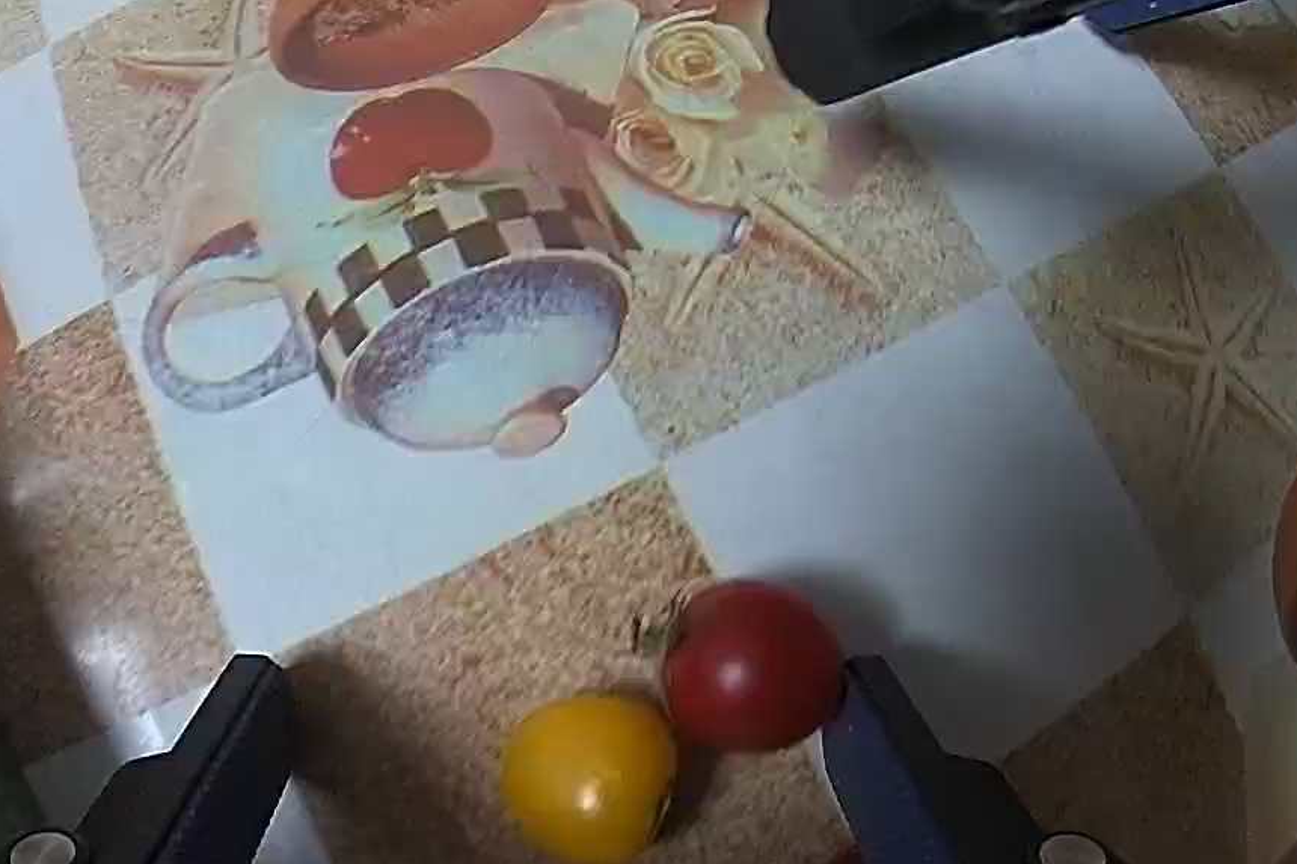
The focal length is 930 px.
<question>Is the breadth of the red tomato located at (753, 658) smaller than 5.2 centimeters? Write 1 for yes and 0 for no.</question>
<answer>1</answer>
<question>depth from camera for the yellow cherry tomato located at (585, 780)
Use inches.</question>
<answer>4.1 inches</answer>
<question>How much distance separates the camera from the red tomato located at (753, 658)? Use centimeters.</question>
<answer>10.5 centimeters</answer>
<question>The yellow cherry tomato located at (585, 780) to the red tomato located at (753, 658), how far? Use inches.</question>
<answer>1.0 inches</answer>
